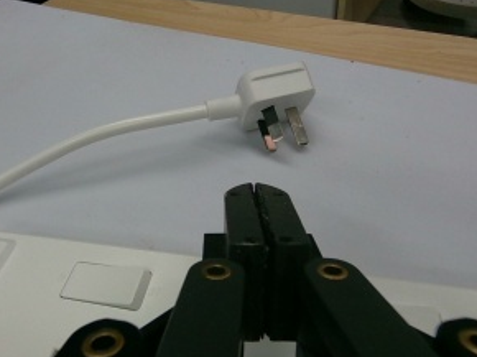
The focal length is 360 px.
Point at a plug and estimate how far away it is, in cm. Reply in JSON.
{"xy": [275, 91], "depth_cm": 16.8}
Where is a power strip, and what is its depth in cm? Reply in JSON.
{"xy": [12, 288], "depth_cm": 12.3}
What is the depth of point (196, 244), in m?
0.15
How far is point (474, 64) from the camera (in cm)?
24.6
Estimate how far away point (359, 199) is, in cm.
15.8
